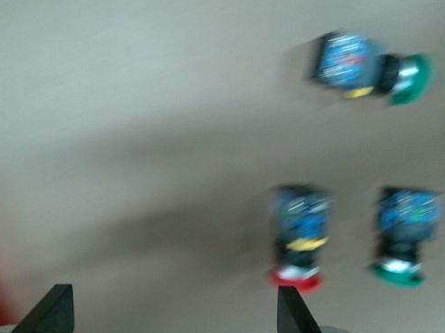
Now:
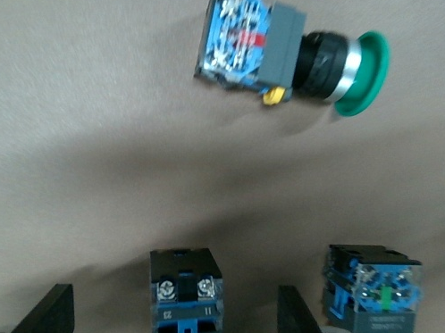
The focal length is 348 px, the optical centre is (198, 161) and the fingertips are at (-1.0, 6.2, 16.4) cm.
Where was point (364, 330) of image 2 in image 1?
[401, 234]
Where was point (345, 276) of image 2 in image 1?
[389, 204]
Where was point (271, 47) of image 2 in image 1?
[363, 65]
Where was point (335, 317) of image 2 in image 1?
[381, 230]
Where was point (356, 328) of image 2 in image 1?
[397, 232]
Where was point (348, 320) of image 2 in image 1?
[391, 229]
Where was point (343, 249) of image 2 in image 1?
[391, 188]
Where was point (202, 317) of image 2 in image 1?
[315, 219]
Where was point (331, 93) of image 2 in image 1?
[390, 90]
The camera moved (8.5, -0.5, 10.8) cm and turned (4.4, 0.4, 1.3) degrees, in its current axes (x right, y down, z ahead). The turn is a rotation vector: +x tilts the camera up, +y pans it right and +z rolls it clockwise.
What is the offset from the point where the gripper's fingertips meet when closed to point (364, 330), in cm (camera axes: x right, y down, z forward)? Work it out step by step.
Same point in image 1: (401, 234)
Lens distortion: small
With the camera's turn undone = (401, 234) rotated by (-4.4, -0.4, -1.3) degrees = (403, 257)
Shift in y = 257 - 330 = -73 px
Pixels from centre = 257 - 161 = 96 px
Depth = (focal length * move down - pixels from centre * move ahead) / shift = (348 * (-0.5) - 96 * 10.8) / (-73) = (-174 - 1036.8) / (-73) = -1210.8 / (-73) = 16.6 cm
Right of the camera: about 8.0 cm
Down from the camera: about 8.2 cm
From the fingertips = (right, down, depth) - fingertips = (8.0, 8.2, 16.6) - (-1.0, 6.2, 16.4) = (9.0, 2.0, 0.2) cm
Between the fingers? no
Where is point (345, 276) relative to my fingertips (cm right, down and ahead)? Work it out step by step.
Same point in image 1: (389, 204)
Lens distortion: small
With the camera's turn undone = (389, 204) rotated by (-4.4, -0.4, -1.3) degrees = (389, 227)
Shift in y = 227 - 276 = -49 px
Pixels from centre = 227 - 161 = 66 px
Depth = (focal length * move down - pixels from centre * move ahead) / shift = (348 * (-0.5) - 66 * 10.8) / (-49) = (-174 - 712.8) / (-49) = -886.8 / (-49) = 18.1 cm
Right of the camera = (x - centre x) * depth / focal length = (345 - 198) * 18.1 / 348 = 7.6 cm
Down from the camera = (y - centre y) * depth / focal length = (276 - 161) * 18.1 / 348 = 6.0 cm
From the fingertips = (right, down, depth) - fingertips = (7.6, 6.0, 18.1) - (-1.0, 6.2, 16.4) = (8.6, -0.2, 1.7) cm
Between the fingers? no
